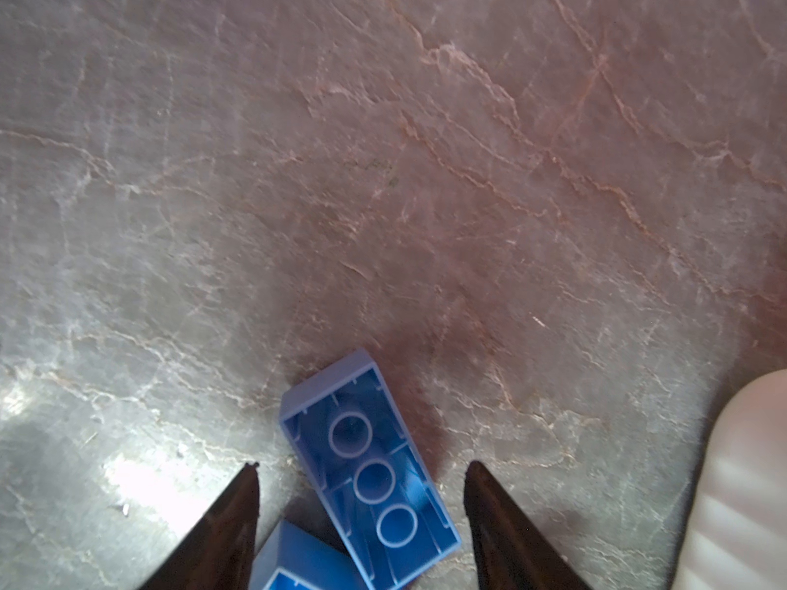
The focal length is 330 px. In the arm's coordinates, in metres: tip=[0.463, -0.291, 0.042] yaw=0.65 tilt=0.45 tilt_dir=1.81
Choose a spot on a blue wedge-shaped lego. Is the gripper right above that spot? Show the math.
Blue wedge-shaped lego: at (341, 421)
Spot straight below the gripper: (354, 467)
Gap right in the image: about -0.003 m
Gap up in the image: about 0.012 m
Image right, in the arm's axes = (cos(yaw), sin(yaw)) = (cos(0.65), sin(0.65)) = (0.796, 0.605)
Image up, in the arm's axes = (-sin(yaw), cos(yaw)) = (-0.605, 0.796)
Move = gap right * image right + gap up * image up = -0.003 * (0.796, 0.605) + 0.012 * (-0.605, 0.796) = (-0.010, 0.008) m
Target = tip + move = (0.463, -0.291) + (-0.010, 0.008) = (0.453, -0.283) m
Length of the move = sqrt((-0.010)^2 + 0.008^2) = 0.013 m
Lined up (within 0.02 m)? 0.013 < 0.02, so yes
